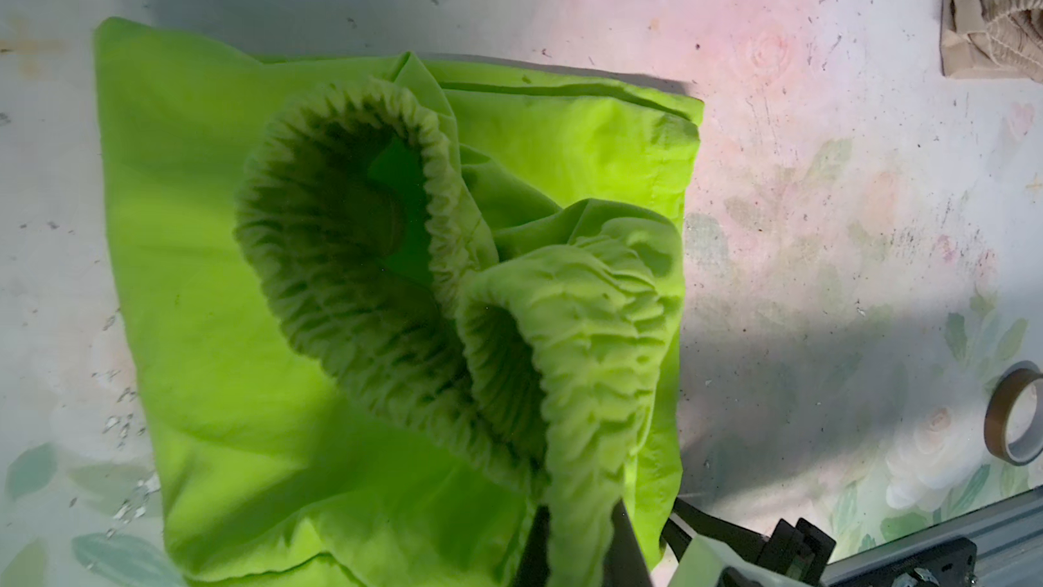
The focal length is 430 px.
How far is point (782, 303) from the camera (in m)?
0.337
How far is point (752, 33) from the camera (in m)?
0.291
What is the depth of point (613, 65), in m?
0.262
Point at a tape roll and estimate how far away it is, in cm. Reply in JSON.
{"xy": [1028, 392], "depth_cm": 44.7}
